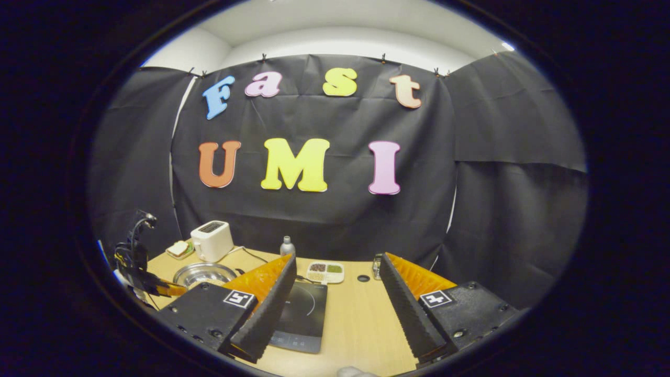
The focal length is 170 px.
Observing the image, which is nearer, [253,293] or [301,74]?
[253,293]

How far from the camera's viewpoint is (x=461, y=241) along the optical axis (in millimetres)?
662

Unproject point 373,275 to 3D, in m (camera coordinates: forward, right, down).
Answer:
(0.630, 0.157, 0.402)

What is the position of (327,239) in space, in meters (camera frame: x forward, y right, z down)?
(0.852, -0.045, 0.278)

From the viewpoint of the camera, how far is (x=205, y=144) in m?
0.785

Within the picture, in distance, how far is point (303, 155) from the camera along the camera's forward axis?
0.809 m

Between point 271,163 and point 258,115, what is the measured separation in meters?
0.338

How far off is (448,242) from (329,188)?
74.8 centimetres

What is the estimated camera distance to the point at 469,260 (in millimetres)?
565

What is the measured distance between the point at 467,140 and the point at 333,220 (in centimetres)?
86.5

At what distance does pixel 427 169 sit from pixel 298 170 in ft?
2.158

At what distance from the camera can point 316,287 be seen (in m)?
0.504

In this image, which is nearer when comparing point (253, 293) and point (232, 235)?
point (253, 293)

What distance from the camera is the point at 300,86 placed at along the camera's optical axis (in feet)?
2.540

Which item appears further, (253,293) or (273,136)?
(273,136)

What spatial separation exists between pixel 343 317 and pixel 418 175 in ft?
2.571

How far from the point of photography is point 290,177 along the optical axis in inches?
32.21

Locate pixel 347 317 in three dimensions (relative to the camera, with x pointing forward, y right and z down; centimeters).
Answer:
(39.8, 3.6, 45.0)

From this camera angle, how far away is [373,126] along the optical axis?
0.788 meters

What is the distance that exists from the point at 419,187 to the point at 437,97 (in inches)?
26.19

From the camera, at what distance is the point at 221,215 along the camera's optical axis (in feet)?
2.718
